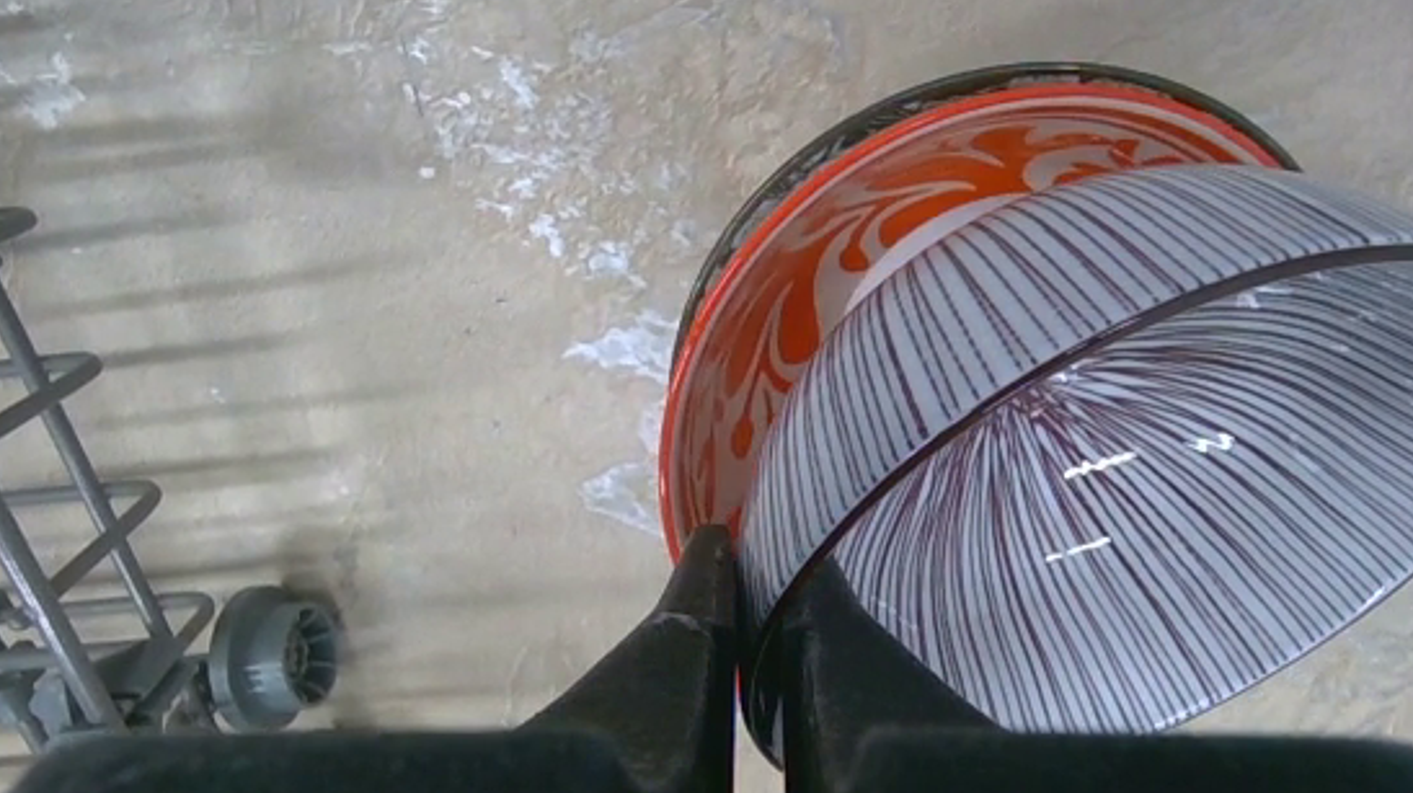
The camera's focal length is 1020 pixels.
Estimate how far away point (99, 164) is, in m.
0.215
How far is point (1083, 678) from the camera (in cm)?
17.1
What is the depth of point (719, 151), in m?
0.211
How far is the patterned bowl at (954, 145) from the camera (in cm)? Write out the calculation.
Actual span ≈ 8.5 cm
Opposite edges: (668, 404), (1167, 81)
Span in the image = √((1167 - 668)² + (404 - 81)²) = 594 px
Distance from the camera = focal length × actual span / span in the image = 1020 × 8.5 / 594 = 14.6 cm
